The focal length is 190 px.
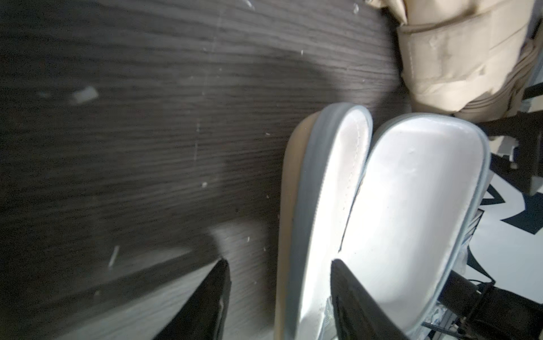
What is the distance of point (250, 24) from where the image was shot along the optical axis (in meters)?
0.072

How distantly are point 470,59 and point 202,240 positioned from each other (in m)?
0.163

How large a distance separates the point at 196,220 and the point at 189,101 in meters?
0.049

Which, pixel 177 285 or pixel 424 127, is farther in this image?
pixel 424 127

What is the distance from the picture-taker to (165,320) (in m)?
0.095

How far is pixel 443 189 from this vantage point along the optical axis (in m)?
0.139

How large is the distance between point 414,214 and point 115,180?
0.185 metres

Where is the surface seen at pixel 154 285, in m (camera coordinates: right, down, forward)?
(-0.055, 0.051, 0.086)

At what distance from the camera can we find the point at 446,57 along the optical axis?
102mm

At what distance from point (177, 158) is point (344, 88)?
0.092m

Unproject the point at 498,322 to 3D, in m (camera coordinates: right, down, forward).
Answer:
(0.336, 0.226, 0.287)

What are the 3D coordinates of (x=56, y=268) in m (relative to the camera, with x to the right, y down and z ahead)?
(-0.075, 0.033, 0.065)

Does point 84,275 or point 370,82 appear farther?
point 370,82

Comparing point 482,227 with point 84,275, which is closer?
point 84,275

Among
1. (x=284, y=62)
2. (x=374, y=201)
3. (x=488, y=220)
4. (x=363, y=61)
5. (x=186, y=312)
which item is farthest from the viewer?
(x=488, y=220)

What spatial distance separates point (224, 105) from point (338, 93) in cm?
6.5

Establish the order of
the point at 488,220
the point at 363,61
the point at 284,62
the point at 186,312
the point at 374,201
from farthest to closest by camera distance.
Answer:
1. the point at 488,220
2. the point at 374,201
3. the point at 363,61
4. the point at 284,62
5. the point at 186,312

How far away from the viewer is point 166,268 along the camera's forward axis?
0.086m

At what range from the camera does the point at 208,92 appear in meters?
0.072

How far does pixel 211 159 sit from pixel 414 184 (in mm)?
139

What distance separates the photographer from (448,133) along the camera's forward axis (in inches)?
4.93

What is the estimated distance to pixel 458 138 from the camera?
12.6 centimetres

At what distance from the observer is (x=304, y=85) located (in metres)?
0.093
